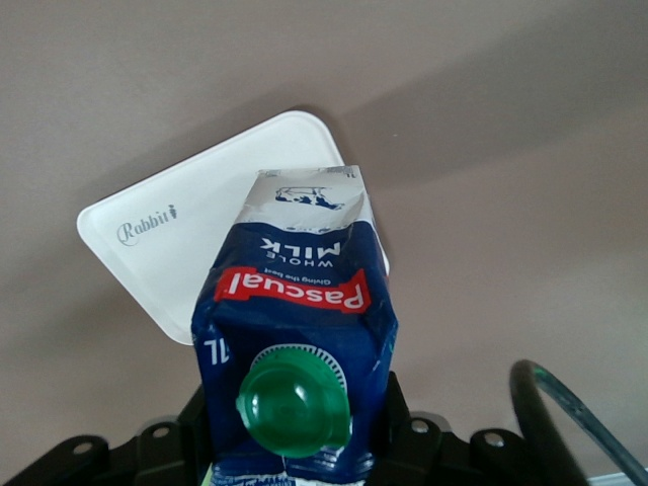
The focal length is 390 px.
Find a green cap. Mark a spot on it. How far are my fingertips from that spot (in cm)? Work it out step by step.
Where the fingertips would meet: at (300, 387), depth ~ 16.4 cm
Green cap: at (295, 398), depth ~ 11.3 cm
Ahead = object depth - fingertip depth = 11.3 - 16.4 = -5.1 cm
Right of the fingertips ~ 0.2 cm
Down from the fingertips ~ -1.5 cm
Straight-line distance = sqrt(ahead**2 + right**2 + down**2) = sqrt((-5.1)**2 + 0.2**2 + (-1.5)**2) = 5.3 cm
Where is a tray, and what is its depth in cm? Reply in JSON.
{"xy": [163, 254], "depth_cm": 45.1}
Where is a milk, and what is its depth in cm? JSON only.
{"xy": [295, 294], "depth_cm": 13.6}
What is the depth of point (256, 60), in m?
0.339
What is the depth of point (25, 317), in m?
0.519
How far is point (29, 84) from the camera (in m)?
0.361
